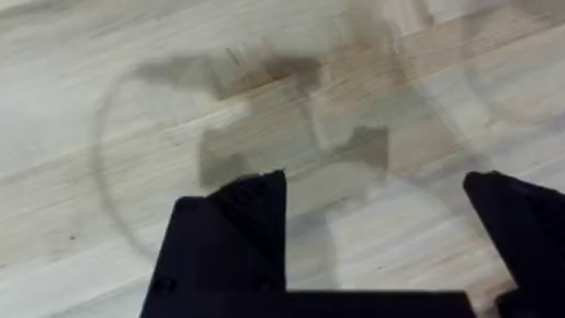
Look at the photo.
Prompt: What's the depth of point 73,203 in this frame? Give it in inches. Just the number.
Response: 15.1

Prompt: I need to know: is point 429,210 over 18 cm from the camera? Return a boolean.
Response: True

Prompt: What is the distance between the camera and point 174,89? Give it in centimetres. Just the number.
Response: 38.2

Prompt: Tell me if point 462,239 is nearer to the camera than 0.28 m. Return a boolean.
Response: False

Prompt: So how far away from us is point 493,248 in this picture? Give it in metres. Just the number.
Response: 0.455

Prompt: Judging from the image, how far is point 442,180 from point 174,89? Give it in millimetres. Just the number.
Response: 299

